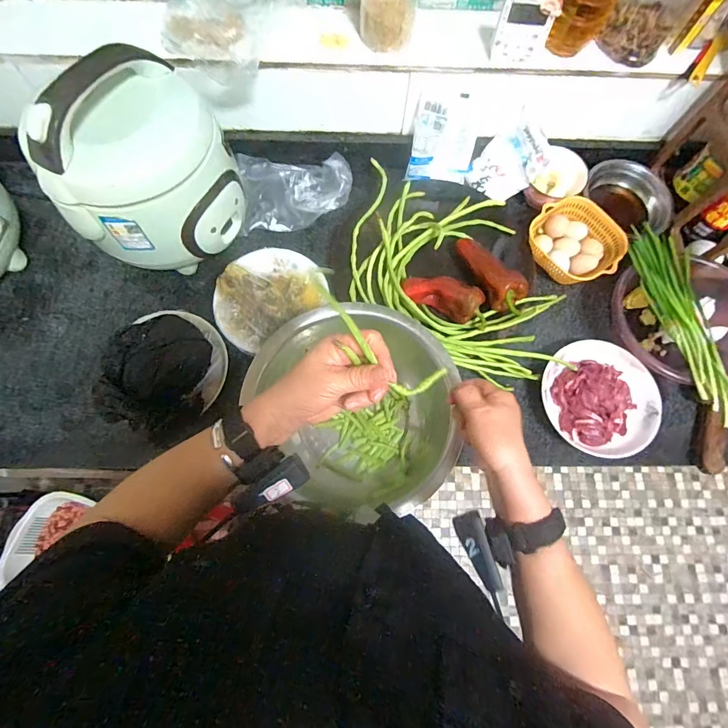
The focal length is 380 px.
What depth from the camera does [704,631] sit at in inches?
48.46

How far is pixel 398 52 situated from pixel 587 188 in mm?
403

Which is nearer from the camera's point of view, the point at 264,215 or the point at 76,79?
the point at 76,79

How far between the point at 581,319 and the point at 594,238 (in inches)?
5.83

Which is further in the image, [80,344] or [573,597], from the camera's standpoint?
[80,344]

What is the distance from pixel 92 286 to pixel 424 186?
65.0 cm

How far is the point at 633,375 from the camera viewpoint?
0.620 metres

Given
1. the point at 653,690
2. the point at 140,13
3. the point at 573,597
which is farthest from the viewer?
the point at 653,690

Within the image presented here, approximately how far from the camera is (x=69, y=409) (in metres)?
0.603

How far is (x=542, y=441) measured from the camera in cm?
61.5

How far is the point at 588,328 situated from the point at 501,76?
17.05 inches

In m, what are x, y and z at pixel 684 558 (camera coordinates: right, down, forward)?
(1.076, 0.653, 1.290)

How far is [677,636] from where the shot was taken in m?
1.225

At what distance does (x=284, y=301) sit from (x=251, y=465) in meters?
0.319

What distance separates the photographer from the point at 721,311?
0.640 metres

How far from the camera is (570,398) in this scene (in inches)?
23.80

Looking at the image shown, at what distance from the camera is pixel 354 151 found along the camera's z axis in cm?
70.9

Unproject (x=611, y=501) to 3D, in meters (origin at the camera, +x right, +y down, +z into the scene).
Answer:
(0.861, 0.479, 1.334)

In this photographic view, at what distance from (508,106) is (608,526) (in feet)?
4.358

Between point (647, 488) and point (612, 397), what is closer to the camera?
point (612, 397)

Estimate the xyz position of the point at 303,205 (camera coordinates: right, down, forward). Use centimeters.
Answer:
(-11.0, -28.6, 69.4)

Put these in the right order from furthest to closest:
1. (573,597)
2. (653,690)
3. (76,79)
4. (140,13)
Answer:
1. (653,690)
2. (140,13)
3. (76,79)
4. (573,597)

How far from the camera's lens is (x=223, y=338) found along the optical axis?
59.6 cm
